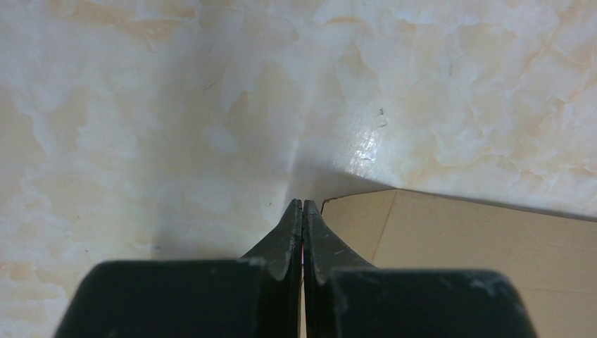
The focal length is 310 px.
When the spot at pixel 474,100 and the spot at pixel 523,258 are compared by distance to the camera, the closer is the spot at pixel 474,100.
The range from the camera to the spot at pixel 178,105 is 0.143 metres.
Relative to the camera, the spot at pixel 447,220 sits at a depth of 0.191 metres.
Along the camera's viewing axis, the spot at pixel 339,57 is 0.146 metres out.
